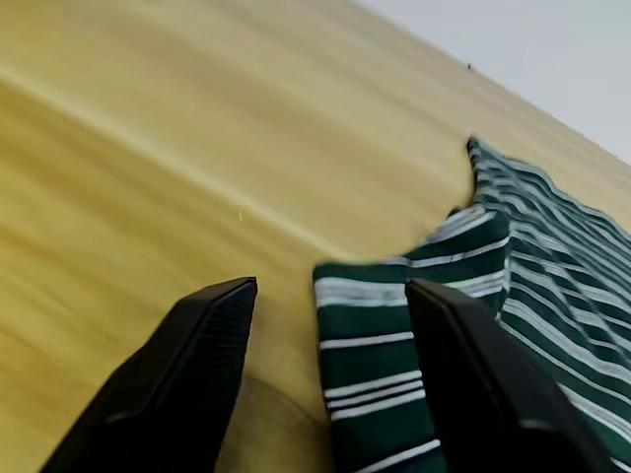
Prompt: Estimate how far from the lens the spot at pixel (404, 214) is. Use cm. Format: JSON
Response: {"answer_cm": 19.0}

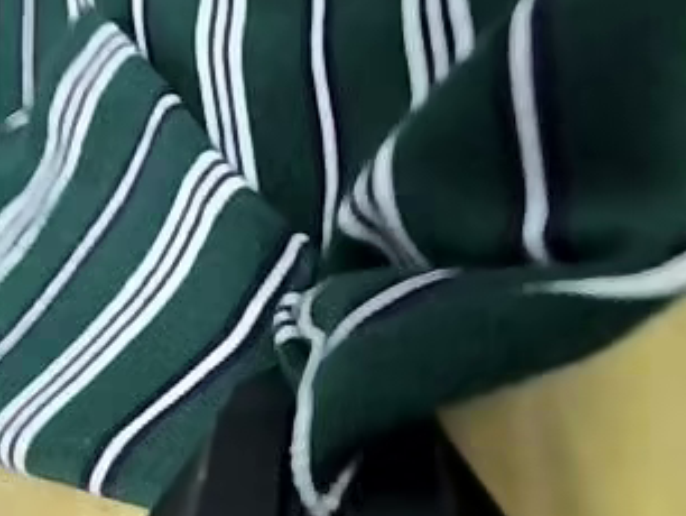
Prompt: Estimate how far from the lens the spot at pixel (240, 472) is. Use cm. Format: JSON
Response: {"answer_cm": 6.4}

